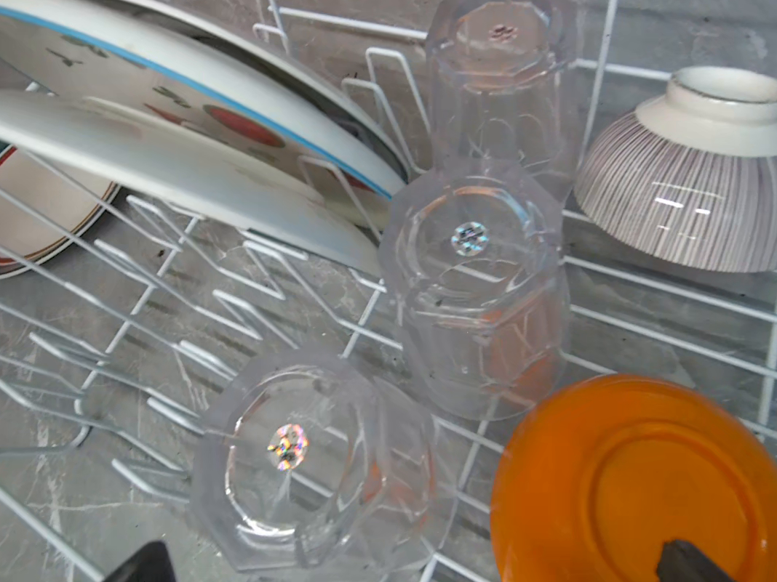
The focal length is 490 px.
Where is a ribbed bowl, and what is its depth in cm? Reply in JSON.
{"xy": [701, 182], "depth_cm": 20.4}
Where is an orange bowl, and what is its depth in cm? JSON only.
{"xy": [625, 506], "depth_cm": 16.0}
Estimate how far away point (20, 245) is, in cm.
38.6
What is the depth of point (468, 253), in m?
0.175
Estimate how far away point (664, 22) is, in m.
0.353
